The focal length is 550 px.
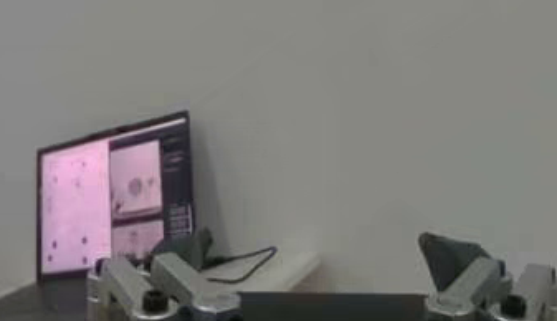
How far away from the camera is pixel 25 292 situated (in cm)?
97.1

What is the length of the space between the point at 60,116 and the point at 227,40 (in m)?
0.401

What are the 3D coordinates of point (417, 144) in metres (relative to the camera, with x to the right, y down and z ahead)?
(0.195, -0.023, 0.755)

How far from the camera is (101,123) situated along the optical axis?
1.022 m

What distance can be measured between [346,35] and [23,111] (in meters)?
0.696

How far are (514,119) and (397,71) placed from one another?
0.556ft

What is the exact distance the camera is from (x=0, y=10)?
1.110m

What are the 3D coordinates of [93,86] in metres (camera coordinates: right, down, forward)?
(-0.345, -0.138, 1.019)

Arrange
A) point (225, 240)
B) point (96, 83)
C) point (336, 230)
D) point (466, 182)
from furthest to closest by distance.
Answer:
1. point (96, 83)
2. point (225, 240)
3. point (336, 230)
4. point (466, 182)

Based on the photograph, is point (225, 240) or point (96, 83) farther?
point (96, 83)

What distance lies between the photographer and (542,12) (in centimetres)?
66.3

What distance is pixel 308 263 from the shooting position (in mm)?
793

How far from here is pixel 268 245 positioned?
87.7 cm

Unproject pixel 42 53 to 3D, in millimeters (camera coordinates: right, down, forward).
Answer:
(-465, -211, 1070)

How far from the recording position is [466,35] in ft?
2.327

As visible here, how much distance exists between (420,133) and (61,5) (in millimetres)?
726

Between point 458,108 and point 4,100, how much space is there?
0.907 m

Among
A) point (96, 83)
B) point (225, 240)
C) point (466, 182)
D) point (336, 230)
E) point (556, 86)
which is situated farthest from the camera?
point (96, 83)

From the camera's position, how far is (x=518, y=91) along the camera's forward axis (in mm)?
688

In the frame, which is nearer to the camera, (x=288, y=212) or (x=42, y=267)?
(x=288, y=212)

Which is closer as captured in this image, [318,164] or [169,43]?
[318,164]

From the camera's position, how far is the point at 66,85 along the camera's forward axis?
104.9cm

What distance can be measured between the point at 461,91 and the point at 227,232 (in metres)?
0.436
